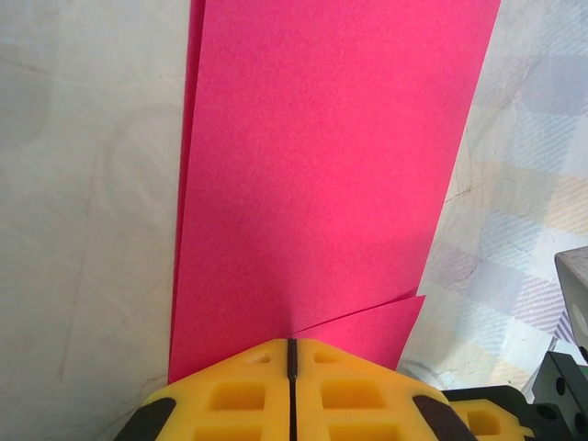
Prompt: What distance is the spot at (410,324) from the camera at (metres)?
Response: 0.144 metres

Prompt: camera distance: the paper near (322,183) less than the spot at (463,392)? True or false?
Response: True

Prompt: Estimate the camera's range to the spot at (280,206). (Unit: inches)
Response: 3.0 inches

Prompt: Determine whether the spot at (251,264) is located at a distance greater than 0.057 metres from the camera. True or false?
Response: True

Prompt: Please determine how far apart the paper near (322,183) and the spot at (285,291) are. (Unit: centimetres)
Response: 2.7 centimetres

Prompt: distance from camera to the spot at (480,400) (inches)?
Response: 5.4 inches

